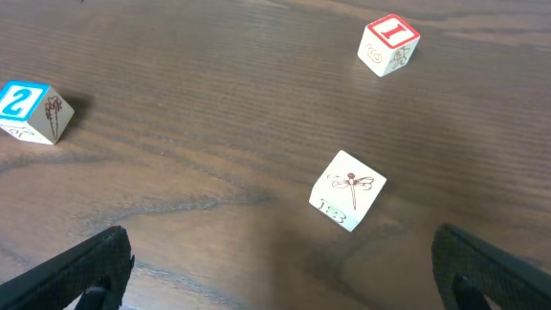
How far do the fingertips need to slide left or right to match up with the block @ (29, 110)? No need to be exact. -> 16 cm to the left
Along the approach axis only, how far from the fingertips to the block @ (29, 110)? No need to be exact. -> 11 cm
